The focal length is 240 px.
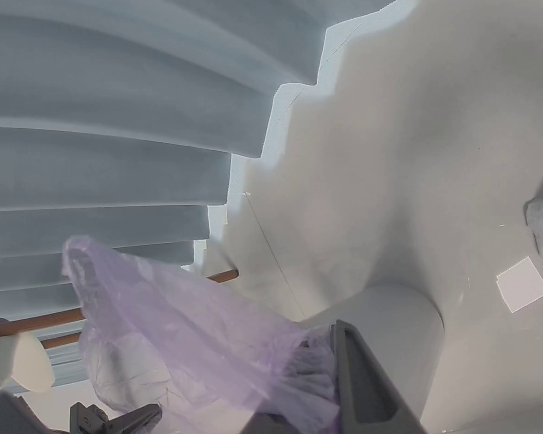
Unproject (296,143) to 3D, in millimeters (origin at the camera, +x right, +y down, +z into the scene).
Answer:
(51, -163, 512)

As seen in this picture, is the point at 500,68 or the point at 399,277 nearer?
the point at 500,68

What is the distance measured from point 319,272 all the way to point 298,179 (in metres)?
0.205

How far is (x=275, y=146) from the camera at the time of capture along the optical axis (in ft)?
1.846

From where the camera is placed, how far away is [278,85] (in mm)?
496

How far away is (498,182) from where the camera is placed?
229mm

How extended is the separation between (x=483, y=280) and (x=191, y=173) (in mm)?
643

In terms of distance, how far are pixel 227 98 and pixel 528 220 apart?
0.556 metres

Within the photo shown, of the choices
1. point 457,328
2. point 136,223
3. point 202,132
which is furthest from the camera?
point 136,223

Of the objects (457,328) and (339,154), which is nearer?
(457,328)

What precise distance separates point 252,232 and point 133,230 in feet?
1.081

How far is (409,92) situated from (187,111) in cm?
39.0

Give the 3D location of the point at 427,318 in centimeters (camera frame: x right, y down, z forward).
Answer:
(21.6, 15.1, 27.9)

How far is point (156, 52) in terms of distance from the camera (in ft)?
1.129

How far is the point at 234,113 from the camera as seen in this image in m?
0.478

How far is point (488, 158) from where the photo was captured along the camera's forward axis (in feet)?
0.776

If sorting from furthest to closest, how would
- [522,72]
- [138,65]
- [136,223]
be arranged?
[136,223]
[138,65]
[522,72]

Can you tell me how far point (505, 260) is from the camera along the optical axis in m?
0.228

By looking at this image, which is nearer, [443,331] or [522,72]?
[522,72]

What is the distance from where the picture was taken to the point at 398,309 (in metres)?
0.276

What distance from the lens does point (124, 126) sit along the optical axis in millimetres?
357

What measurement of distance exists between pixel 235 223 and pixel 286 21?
530 mm

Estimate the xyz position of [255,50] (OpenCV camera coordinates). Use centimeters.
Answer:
(-3.8, -26.4, 34.2)
